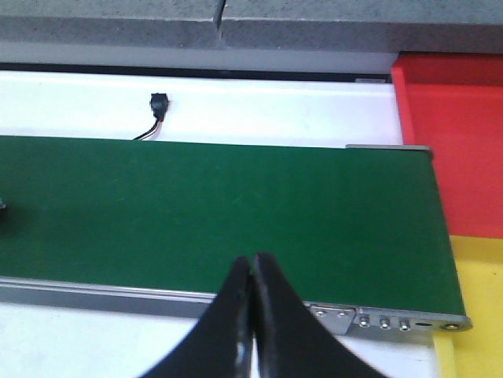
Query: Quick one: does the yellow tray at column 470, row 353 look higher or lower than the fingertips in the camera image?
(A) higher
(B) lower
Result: B
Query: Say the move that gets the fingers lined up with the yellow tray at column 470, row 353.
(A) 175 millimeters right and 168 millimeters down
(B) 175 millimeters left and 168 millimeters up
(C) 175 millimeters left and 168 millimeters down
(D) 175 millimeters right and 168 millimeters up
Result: A
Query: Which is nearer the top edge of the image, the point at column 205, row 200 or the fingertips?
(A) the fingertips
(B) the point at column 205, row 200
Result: B
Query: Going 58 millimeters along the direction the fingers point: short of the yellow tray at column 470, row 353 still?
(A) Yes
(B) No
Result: A
